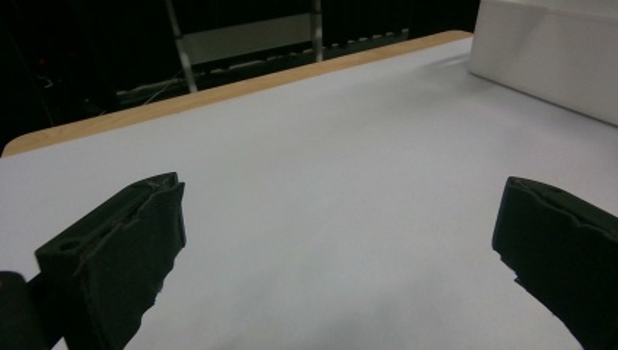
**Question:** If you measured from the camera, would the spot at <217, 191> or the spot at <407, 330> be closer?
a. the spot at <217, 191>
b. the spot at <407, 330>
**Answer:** b

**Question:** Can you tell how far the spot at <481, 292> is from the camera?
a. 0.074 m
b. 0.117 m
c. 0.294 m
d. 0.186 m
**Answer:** d

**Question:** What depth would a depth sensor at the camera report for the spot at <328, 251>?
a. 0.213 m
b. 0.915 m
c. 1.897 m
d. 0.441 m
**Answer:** a

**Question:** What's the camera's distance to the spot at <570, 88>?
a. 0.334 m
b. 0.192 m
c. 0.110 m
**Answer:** a

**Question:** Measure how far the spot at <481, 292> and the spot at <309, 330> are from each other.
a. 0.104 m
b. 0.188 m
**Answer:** a

